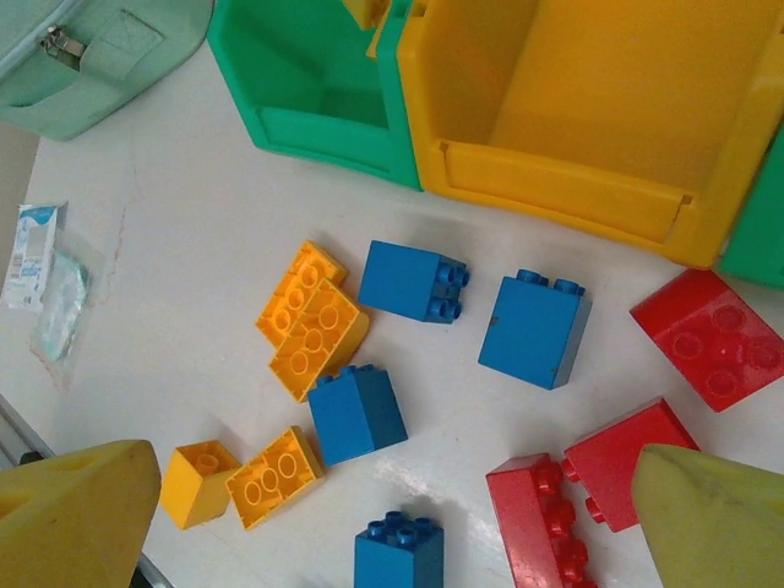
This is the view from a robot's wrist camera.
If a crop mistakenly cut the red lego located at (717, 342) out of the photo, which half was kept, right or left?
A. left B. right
A
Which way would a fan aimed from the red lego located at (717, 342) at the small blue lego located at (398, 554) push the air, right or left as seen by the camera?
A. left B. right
A
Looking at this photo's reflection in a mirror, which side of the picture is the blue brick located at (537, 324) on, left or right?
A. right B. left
B
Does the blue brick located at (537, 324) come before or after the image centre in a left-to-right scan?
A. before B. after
B
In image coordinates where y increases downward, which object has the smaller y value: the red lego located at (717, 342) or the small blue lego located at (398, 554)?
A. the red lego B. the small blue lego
A
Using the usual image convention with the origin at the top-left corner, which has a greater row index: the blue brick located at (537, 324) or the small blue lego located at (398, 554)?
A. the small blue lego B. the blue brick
A
